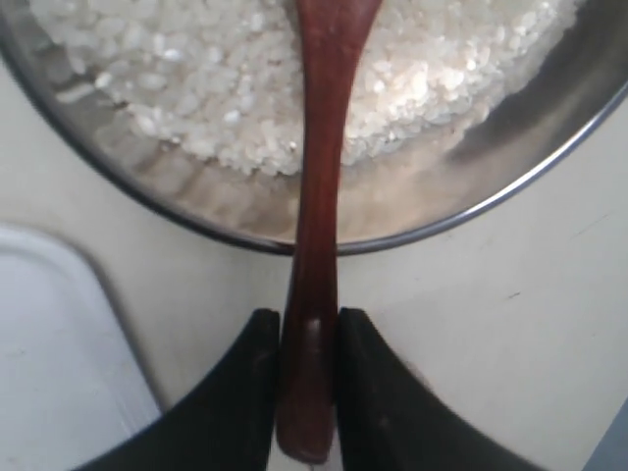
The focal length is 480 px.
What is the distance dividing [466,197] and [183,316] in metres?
0.128

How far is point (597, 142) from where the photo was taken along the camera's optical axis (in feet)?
0.725

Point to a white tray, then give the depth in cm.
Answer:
(59, 343), 18.3 cm

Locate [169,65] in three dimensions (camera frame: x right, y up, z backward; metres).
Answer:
(-0.026, 0.027, -0.089)

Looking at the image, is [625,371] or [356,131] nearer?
[356,131]

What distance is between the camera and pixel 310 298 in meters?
0.102

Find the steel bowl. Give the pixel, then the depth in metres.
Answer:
[549,108], 0.122 metres

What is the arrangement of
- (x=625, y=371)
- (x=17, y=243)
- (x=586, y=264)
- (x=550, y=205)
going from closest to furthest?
(x=17, y=243) < (x=550, y=205) < (x=586, y=264) < (x=625, y=371)

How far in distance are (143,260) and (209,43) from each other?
104 millimetres

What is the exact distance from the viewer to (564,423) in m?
0.440

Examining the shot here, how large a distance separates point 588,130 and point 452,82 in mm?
34

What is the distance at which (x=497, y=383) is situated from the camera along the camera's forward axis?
33.9 cm

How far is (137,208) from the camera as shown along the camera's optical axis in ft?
0.528

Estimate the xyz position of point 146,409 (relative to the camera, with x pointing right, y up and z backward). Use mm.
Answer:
(-75, -88, -221)

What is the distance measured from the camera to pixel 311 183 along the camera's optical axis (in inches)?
3.89

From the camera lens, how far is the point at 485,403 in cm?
35.3

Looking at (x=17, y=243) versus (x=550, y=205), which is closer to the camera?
(x=17, y=243)

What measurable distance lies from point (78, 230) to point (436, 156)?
0.376 feet

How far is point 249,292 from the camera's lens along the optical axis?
0.665 feet
